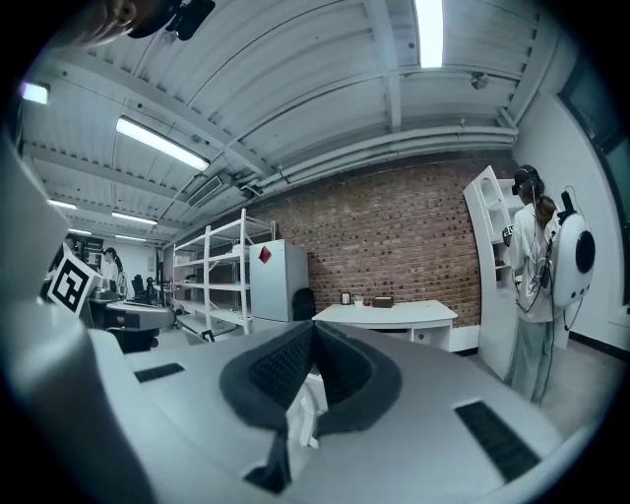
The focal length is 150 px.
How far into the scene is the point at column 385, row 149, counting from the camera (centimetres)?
Roughly 142.3 cm.

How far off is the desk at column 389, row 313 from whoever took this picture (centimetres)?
Roughly 117.2 cm.

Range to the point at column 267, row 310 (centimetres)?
Roughly 145.1 cm.

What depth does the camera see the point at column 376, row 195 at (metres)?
Roughly 1.688 m.

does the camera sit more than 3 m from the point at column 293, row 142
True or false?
False.

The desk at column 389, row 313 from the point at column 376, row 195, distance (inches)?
Roughly 52.9 in.

